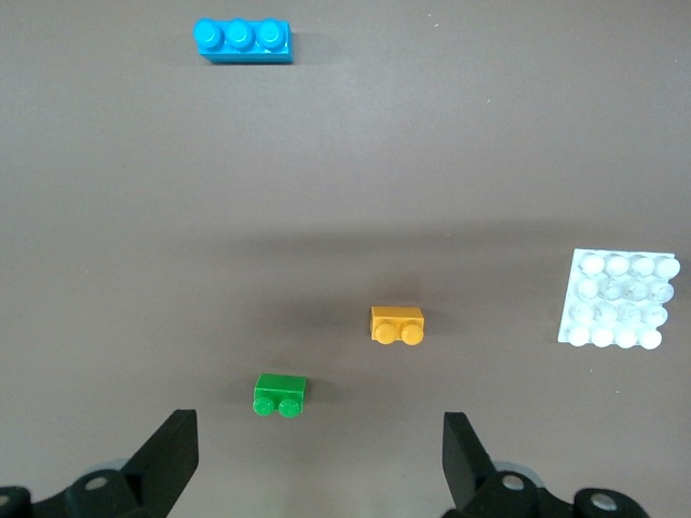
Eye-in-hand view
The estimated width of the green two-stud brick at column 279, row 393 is 0.06 m.
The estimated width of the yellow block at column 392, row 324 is 0.04 m.
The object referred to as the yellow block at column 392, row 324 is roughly 0.06 m long.
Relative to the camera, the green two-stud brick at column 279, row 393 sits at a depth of 0.53 m.
